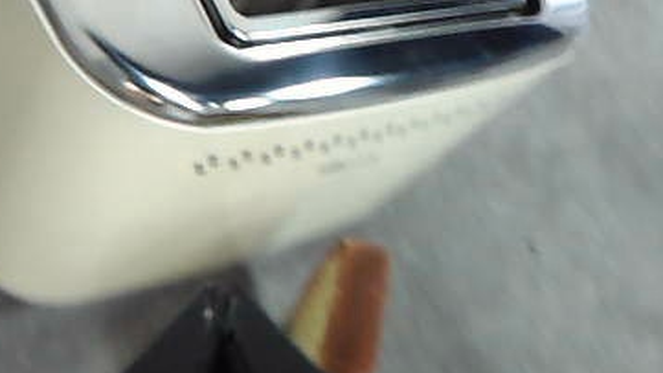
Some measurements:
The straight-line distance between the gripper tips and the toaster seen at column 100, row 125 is 5 inches.
